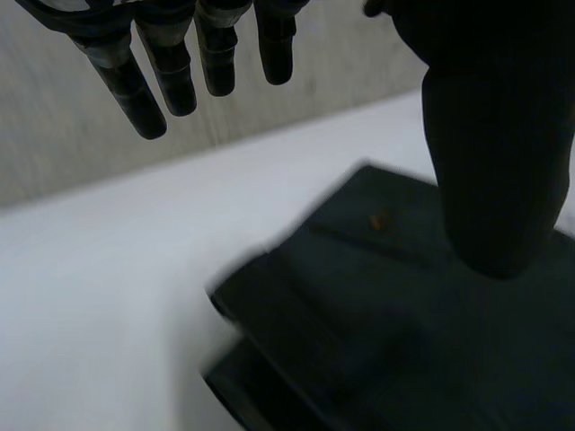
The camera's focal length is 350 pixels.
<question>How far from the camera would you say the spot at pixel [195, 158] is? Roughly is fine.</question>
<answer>0.64 m.</answer>
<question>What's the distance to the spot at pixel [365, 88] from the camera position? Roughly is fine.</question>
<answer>0.73 m.</answer>
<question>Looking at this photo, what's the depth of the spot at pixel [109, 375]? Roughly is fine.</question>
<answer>0.26 m.</answer>
